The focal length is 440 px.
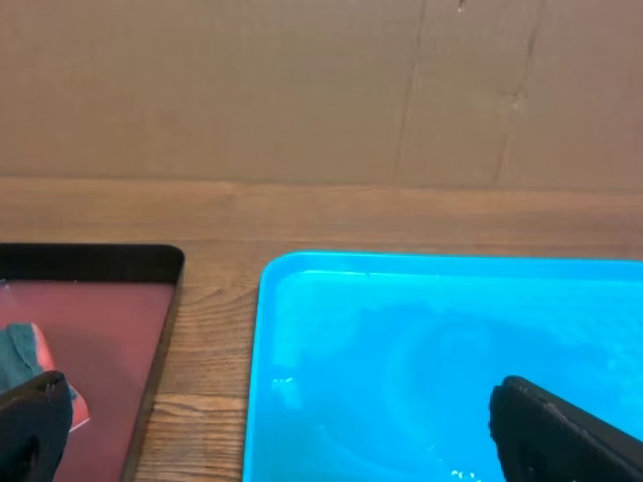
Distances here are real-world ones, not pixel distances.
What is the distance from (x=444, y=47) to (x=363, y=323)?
382mm

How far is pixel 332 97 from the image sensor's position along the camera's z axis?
1.884 feet

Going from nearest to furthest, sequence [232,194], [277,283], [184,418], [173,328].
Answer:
[184,418]
[173,328]
[277,283]
[232,194]

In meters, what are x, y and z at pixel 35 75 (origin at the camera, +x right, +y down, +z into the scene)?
(-0.371, -0.215, 0.529)

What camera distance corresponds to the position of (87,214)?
1.620 feet

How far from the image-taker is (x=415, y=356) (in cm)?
33.5

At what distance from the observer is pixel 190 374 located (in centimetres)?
30.4

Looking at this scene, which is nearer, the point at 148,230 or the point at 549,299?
the point at 549,299

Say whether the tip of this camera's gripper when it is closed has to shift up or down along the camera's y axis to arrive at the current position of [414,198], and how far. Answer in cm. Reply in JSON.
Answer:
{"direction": "up", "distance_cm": 9.0}

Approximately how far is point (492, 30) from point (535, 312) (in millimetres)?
357

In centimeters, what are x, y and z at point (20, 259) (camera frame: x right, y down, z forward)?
(-26.3, 1.6, 35.6)

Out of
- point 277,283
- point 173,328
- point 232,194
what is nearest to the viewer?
point 173,328

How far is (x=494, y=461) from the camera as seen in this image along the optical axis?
0.27m

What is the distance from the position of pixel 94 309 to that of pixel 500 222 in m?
0.46

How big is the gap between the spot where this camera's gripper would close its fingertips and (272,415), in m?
0.20

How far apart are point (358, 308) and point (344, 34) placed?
0.35 m

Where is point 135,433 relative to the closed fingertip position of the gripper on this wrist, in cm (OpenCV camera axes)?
(-9.7, 7.6, 14.5)

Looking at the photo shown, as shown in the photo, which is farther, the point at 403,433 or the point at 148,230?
the point at 148,230

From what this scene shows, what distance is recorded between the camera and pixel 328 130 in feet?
1.95

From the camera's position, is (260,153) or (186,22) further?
(260,153)

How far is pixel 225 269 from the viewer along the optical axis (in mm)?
419

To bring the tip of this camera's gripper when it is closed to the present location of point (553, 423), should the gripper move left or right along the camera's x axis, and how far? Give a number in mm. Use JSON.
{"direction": "right", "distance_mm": 50}

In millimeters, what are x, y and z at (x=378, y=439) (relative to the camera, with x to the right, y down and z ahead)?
(34, 123, 270)

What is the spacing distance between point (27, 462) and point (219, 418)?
211 millimetres

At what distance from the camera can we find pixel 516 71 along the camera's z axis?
1.890 feet

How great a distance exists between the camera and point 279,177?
62.3cm

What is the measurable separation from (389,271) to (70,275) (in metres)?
0.29
